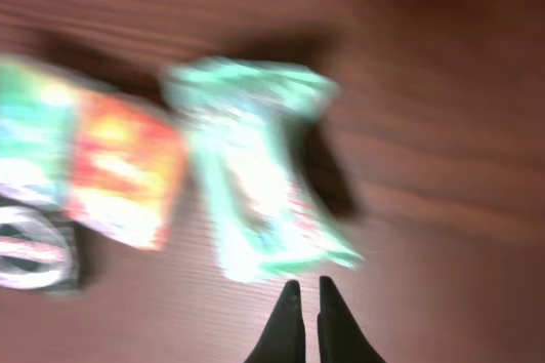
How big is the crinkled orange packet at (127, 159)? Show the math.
Real size ≈ 7.5 cm
Endpoints: (111, 237), (140, 102)
Size in pixels = √((140 − 111)² + (237 − 102)²) = 138 px
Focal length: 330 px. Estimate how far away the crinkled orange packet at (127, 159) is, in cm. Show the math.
Depth = focal length × real size ÷ size in pixels = 330 × 7.5 ÷ 138 = 17.9 cm
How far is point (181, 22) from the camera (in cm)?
17.1
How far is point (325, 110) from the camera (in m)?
0.177
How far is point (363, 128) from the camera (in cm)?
17.8
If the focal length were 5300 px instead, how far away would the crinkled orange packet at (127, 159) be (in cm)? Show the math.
Depth = focal length × real size ÷ size in pixels = 5300 × 7.5 ÷ 138 = 288.0 cm
